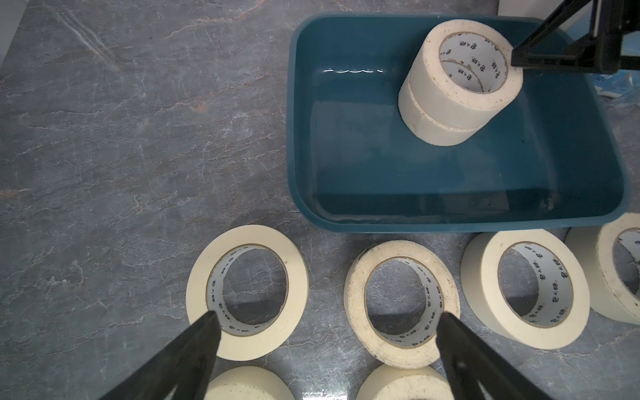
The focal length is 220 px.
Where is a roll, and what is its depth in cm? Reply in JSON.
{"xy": [247, 342], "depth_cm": 20.5}
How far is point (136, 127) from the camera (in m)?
0.294
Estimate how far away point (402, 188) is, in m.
0.283
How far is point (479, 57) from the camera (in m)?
0.279
